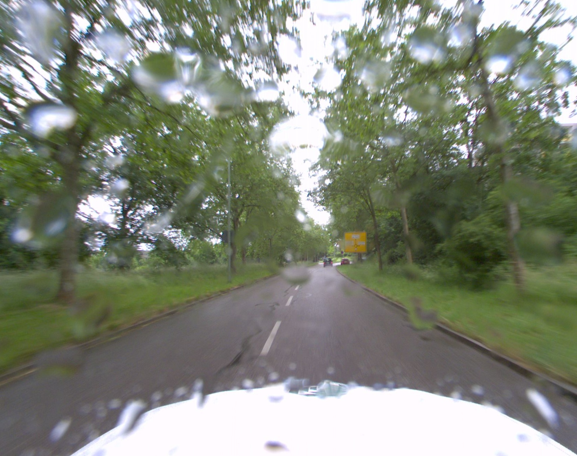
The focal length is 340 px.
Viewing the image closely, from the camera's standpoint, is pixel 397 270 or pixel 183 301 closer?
pixel 183 301

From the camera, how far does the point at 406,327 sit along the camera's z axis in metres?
7.39

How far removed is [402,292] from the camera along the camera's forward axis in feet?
41.1

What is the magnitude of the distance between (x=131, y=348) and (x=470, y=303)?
26.6 feet

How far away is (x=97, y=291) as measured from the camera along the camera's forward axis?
13040 mm

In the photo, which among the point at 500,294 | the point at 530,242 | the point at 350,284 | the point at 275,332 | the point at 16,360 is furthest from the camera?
the point at 350,284

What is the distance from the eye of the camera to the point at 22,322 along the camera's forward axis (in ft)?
24.9

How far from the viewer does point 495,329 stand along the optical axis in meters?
5.80

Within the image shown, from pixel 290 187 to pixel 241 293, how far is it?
18.7m

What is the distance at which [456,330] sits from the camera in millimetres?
6504

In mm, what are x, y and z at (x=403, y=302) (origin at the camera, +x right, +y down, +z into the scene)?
(3690, 2357, 10433)

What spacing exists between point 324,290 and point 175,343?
34.9 ft

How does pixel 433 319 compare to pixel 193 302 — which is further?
pixel 193 302

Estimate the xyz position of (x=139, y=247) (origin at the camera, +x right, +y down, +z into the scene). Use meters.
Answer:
(-7.79, 1.09, 18.64)

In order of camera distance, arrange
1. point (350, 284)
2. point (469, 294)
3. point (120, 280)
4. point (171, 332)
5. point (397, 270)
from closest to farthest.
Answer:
1. point (171, 332)
2. point (469, 294)
3. point (120, 280)
4. point (350, 284)
5. point (397, 270)

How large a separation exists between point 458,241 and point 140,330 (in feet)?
35.3

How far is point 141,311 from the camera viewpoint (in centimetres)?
942

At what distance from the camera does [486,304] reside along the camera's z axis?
8.10 meters

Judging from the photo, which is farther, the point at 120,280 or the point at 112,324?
the point at 120,280

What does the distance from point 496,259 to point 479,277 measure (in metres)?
0.87

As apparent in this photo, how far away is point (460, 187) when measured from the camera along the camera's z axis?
64.9 feet

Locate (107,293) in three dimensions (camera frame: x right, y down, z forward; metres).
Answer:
(-6.73, 2.48, 13.13)

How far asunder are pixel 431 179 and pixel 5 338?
734 inches
